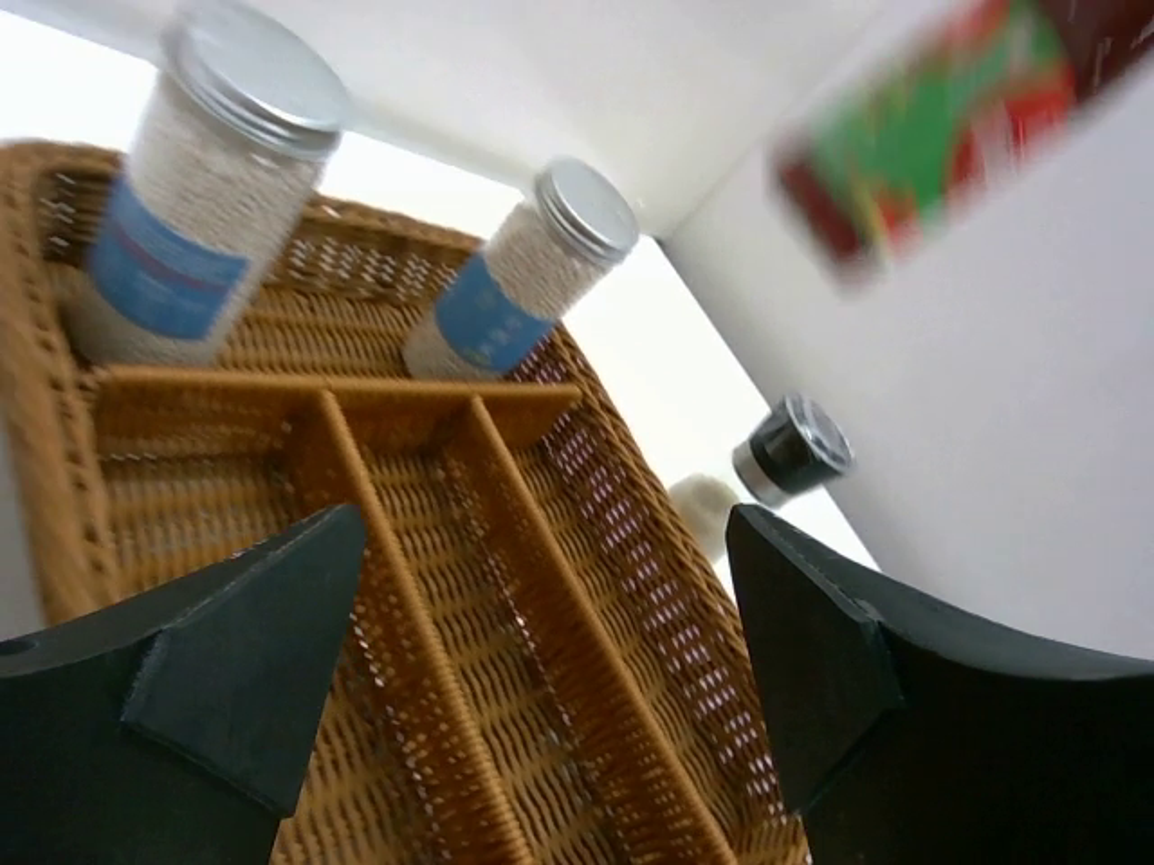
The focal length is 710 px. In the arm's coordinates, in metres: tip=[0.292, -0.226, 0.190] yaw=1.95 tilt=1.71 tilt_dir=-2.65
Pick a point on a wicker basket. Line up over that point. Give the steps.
Wicker basket: pixel (543, 701)
Spot straight below the gripper: (258, 789)
Error right in the image ≈ 0.114 m
Error up in the image ≈ 0.071 m
Image right, in the arm's axes = (cos(yaw), sin(yaw)) = (cos(1.95), sin(1.95)) = (-0.370, 0.929)
Image up, in the arm's axes = (-sin(yaw), cos(yaw)) = (-0.929, -0.370)
Move = error right × image right + error up × image up = 0.114 × (-0.370, 0.929) + 0.071 × (-0.929, -0.370) = (-0.108, 0.080) m
Target = tip + move = (0.292, -0.226) + (-0.108, 0.080) = (0.184, -0.146) m
Length of the move = √((-0.108)² + 0.080²) = 0.134 m
Lined up before the move (within 0.02 m)? 0.134 ≥ 0.02, so no
